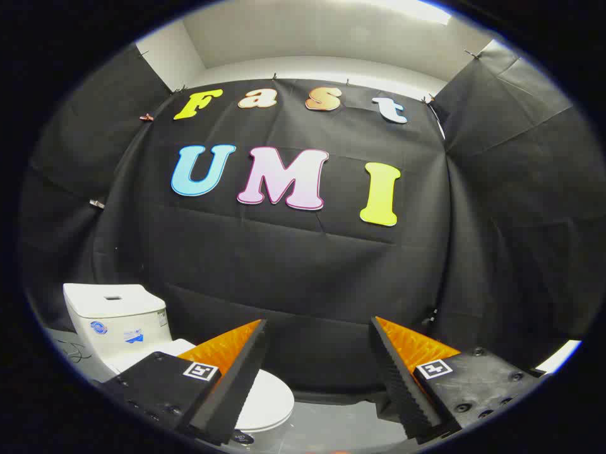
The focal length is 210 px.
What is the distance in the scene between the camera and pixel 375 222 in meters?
0.831

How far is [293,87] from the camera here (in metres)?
1.084

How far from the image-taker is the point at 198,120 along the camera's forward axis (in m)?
1.032

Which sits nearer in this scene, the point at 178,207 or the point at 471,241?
the point at 471,241

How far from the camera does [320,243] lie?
0.808 m

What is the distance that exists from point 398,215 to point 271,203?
1.808 ft

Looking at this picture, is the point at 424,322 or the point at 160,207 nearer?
the point at 424,322

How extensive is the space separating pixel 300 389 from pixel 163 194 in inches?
49.81

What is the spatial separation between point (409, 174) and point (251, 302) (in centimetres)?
97.7

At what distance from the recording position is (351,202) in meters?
0.855

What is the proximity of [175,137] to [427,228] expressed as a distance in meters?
1.541

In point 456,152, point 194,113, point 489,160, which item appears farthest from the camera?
point 194,113

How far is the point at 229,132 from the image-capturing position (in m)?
0.983

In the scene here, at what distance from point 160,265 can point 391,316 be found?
1.071 meters

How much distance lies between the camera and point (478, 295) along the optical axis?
593mm

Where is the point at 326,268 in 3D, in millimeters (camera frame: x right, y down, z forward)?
(88, 186, 782)

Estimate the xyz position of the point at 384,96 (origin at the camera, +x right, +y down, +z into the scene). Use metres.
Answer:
(0.527, -1.043, 1.062)

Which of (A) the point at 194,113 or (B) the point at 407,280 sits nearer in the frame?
(B) the point at 407,280

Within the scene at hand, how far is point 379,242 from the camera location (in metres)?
0.807

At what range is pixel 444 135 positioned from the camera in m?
0.950

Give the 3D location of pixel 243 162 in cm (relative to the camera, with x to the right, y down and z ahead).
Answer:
(-28.6, -35.4, 92.0)

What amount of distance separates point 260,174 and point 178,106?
1.154m

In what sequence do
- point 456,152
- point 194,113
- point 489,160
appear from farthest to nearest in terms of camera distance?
point 194,113
point 456,152
point 489,160
